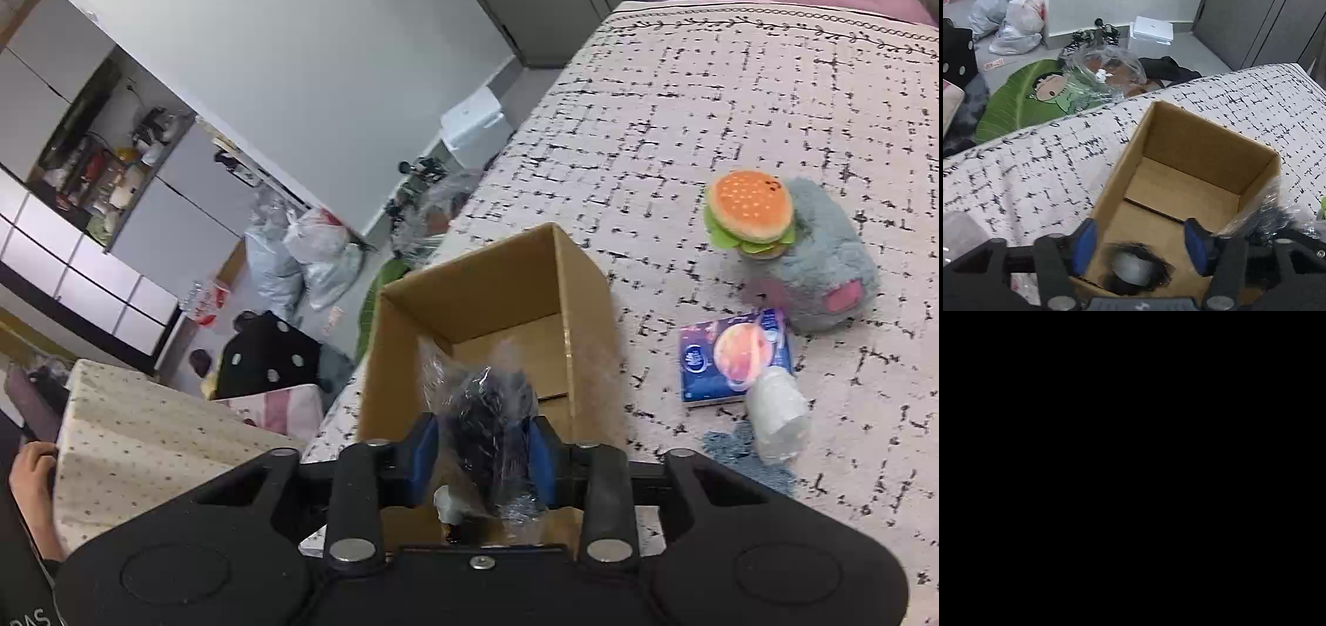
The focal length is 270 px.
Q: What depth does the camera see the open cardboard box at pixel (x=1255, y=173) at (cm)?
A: about 29.9 centimeters
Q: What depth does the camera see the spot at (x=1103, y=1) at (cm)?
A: about 116.9 centimeters
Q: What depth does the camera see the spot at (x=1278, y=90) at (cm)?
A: about 50.1 centimeters
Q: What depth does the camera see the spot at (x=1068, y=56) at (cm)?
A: about 105.0 centimeters
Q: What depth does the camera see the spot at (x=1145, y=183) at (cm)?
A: about 32.8 centimeters
